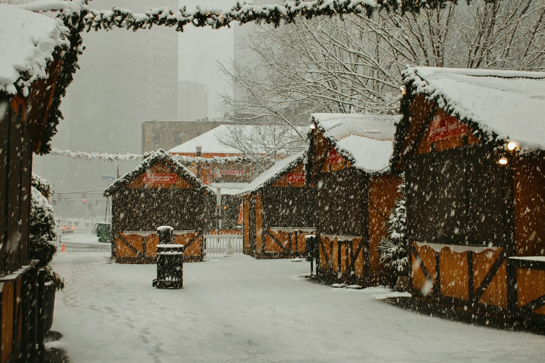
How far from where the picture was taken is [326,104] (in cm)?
2060

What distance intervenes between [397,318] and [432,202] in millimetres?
2575

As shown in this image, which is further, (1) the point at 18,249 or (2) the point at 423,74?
(2) the point at 423,74

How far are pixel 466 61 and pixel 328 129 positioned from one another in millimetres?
5728

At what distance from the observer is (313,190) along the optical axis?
888 inches

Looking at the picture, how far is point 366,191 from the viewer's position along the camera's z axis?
13114mm

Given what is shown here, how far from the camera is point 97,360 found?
6412 millimetres

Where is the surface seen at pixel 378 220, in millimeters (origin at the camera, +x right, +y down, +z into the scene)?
(2704, 1010, 13195)

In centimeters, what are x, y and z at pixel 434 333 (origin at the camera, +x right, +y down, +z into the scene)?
(249, 233, 789)

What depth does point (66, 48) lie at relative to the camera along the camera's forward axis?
509cm

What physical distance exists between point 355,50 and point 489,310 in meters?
10.3

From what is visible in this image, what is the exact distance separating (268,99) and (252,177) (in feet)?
72.0

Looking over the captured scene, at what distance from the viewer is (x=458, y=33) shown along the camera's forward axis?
65.8ft

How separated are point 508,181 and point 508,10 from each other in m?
10.7

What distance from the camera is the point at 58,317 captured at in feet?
30.5

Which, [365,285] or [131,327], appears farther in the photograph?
[365,285]

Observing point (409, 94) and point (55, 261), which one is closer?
point (409, 94)

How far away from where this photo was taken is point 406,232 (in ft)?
37.8

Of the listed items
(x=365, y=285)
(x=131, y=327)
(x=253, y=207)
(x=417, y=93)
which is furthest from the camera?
(x=253, y=207)

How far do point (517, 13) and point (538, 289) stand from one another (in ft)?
38.7

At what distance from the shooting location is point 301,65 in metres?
18.8

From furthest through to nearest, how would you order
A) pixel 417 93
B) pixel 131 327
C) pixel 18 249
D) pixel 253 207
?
pixel 253 207
pixel 417 93
pixel 131 327
pixel 18 249

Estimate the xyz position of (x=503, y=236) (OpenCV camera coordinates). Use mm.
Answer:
(3769, 907, 8449)
